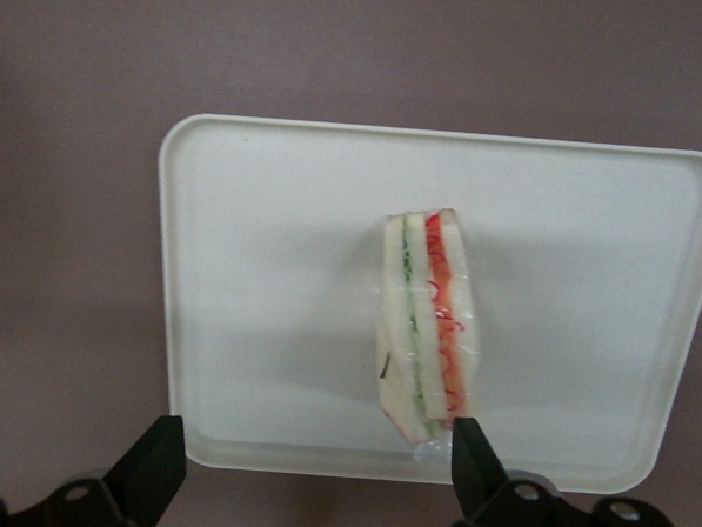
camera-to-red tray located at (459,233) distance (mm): red tray not visible
the tray located at (271,224) ↔ the spot at (637,501) distance (mm): 267
